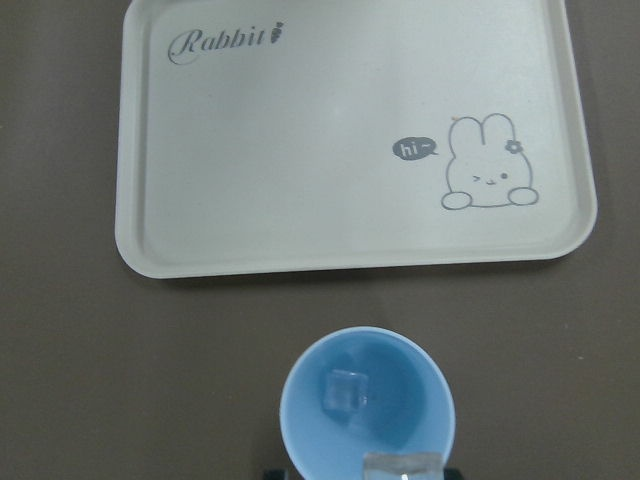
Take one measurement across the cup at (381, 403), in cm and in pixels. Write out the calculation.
Actual span ≈ 7.6 cm
Endpoints: (280, 403), (453, 403)
Span in pixels = 453 - 280 = 173 px
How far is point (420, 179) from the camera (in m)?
0.30
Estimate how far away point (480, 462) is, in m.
0.27
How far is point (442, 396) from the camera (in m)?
0.21
